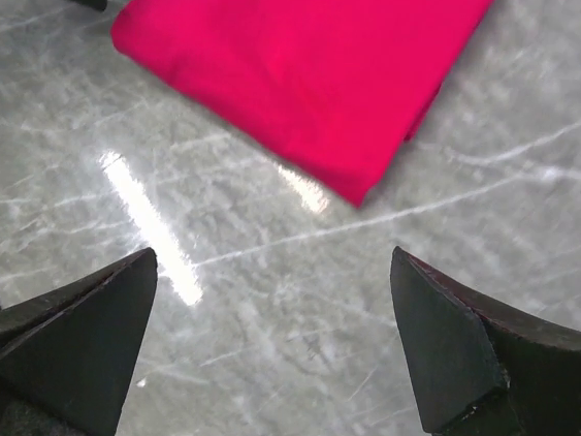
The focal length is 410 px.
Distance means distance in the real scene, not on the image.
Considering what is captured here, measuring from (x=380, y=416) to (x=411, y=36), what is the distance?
297mm

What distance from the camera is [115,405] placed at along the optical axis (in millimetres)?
115

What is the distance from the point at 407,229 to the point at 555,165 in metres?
0.129

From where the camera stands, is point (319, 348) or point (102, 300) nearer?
point (102, 300)

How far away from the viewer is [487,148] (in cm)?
33.0

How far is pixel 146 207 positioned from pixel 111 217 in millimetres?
31

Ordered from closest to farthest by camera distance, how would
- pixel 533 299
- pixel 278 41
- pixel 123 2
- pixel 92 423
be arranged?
pixel 92 423 < pixel 533 299 < pixel 278 41 < pixel 123 2

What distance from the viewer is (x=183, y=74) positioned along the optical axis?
34.1 centimetres

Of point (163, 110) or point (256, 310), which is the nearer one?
point (256, 310)

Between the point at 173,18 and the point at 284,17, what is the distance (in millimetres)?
94

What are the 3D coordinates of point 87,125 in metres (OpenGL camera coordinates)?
(-0.187, 0.085, -0.367)

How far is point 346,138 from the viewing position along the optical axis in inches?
12.90

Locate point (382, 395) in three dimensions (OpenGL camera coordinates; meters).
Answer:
(0.068, -0.131, -0.302)

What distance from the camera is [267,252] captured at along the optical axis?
0.330 meters

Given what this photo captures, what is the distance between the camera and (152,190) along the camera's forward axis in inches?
13.75

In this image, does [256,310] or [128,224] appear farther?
[128,224]

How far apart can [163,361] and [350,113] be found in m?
0.250

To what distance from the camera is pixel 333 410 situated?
0.303 metres

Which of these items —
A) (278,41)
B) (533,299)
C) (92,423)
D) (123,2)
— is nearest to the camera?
(92,423)

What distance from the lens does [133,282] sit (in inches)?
4.99

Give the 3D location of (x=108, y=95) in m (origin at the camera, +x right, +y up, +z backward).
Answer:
(-0.169, 0.114, -0.371)

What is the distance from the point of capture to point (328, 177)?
32.5 cm

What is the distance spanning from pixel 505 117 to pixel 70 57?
40.0 centimetres
